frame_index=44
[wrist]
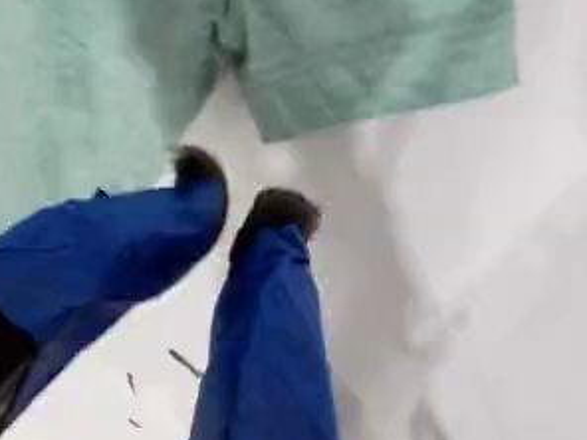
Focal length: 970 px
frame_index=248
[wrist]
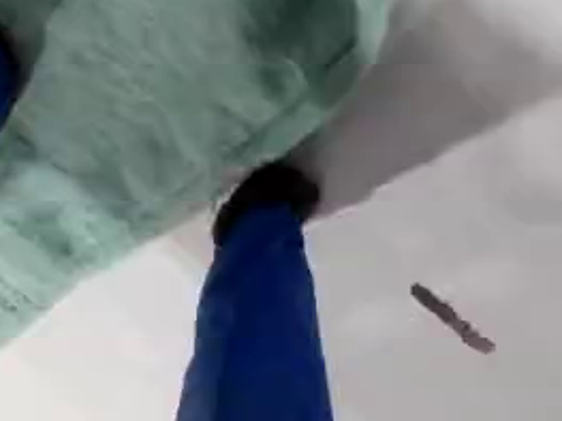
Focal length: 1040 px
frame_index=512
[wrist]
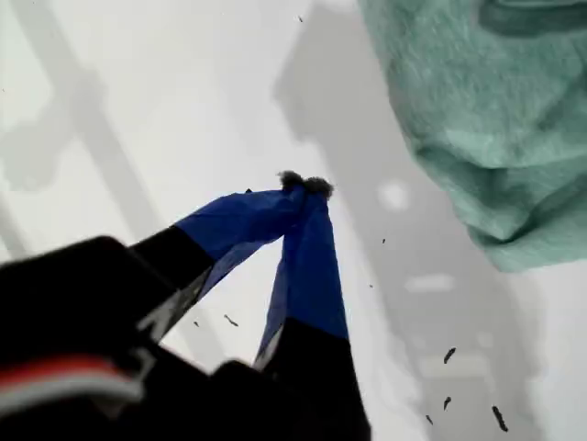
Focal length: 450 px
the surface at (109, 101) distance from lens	246 millimetres
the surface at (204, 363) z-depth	335 millimetres
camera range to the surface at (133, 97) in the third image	237 millimetres
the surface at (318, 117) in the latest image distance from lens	198 millimetres
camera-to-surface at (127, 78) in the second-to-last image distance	135 millimetres
